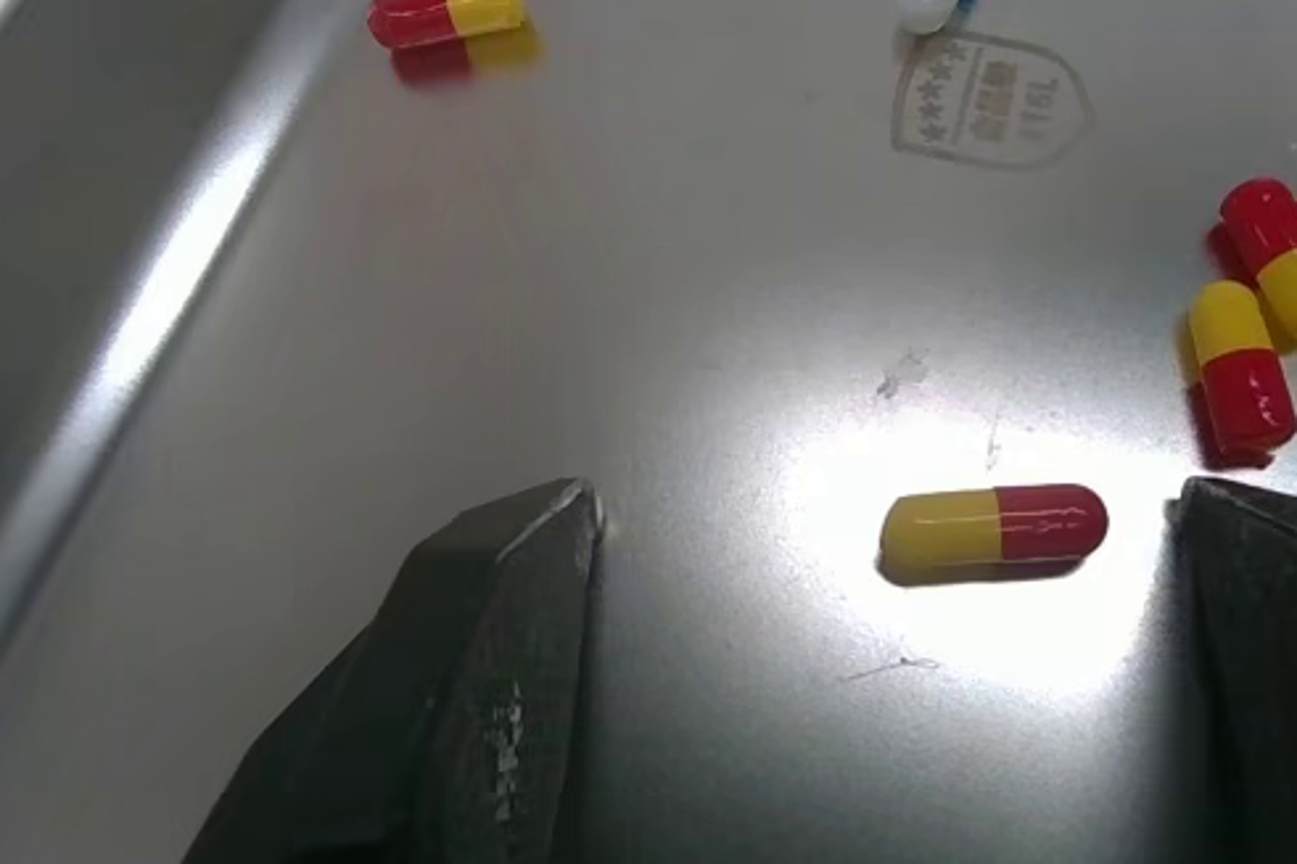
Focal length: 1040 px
Length of the red-yellow capsule at (1007, 524)? Give it in m.
0.022 m
